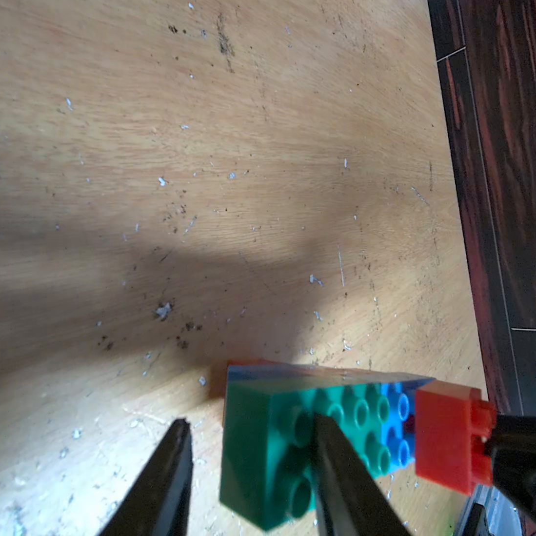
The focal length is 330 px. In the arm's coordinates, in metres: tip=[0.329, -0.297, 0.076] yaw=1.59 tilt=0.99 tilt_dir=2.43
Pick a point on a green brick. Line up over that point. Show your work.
Green brick: at (268, 484)
Going straight down, the gripper lands at: (246, 433)
Error right in the picture ~ -0.005 m, after correcting for the viewing angle (in raw pixels, the point is right of the landing spot)
Error up in the picture ~ -0.007 m
Picture right, in the arm's axes = (cos(yaw), sin(yaw)) = (cos(1.59), sin(1.59)) = (-0.019, 1.000)
Picture up, in the arm's axes = (-sin(yaw), cos(yaw)) = (-1.000, -0.019)
Move = error right * picture right + error up * picture up = -0.005 * (-0.019, 1.000) + (-0.007) * (-1.000, -0.019) = (0.007, -0.005) m
Goal = tip + move = (0.329, -0.297) + (0.007, -0.005) = (0.336, -0.302) m
Distance to move = sqrt(0.007**2 + (-0.005)**2) = 0.009 m
Lined up already (within 0.02 m)? 0.009 < 0.02, so yes
